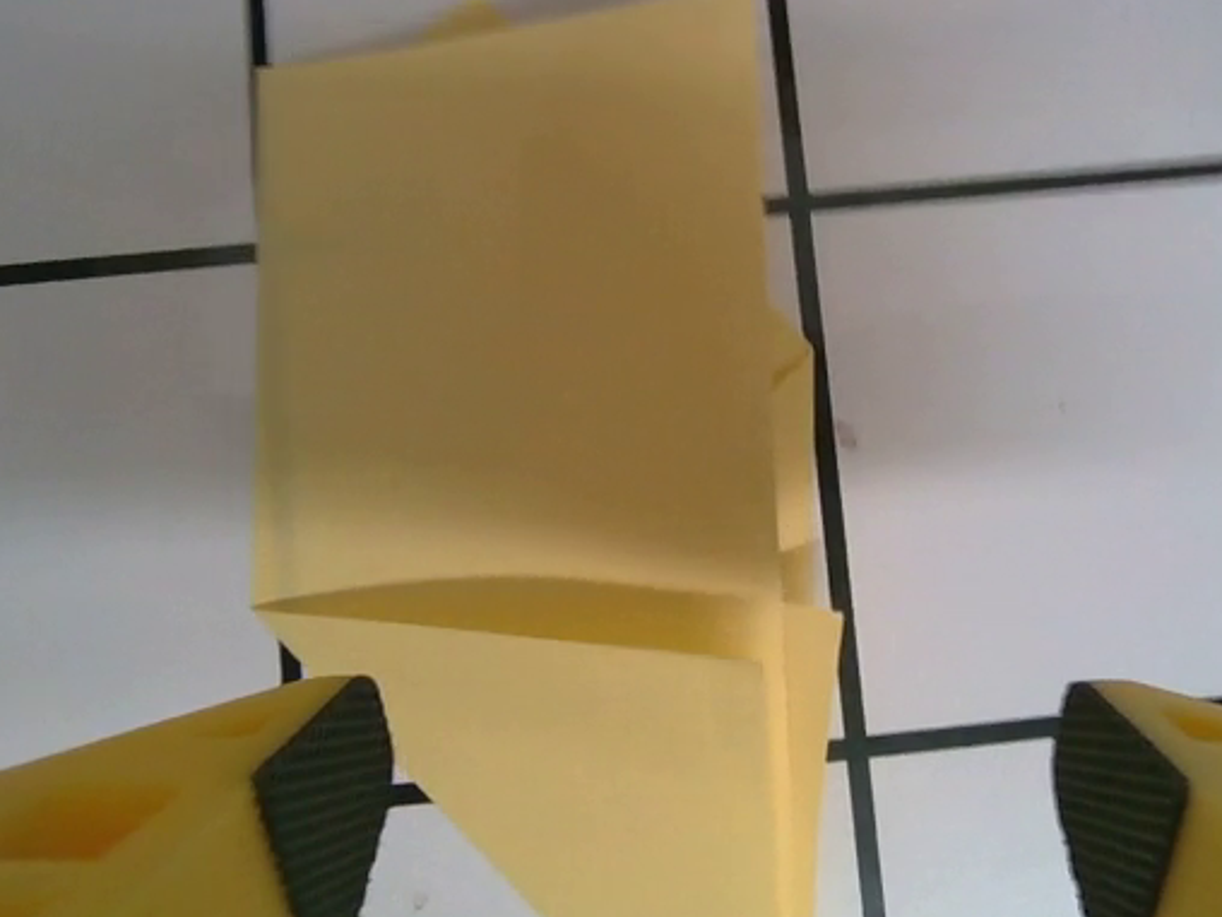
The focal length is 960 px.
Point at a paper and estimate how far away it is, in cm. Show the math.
Position in the image: (537, 388)
Opposite edges: (258, 493), (808, 467)
Size in the image = √((808 − 258)² + (493 − 467)²) = 551 px
Actual size ≈ 10.0 cm
Distance = focal length × actual size ÷ size in the image = 960 × 10.0 ÷ 551 = 17.4 cm
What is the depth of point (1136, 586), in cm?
17.4
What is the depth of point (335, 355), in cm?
17.4
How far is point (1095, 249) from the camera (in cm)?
17.9
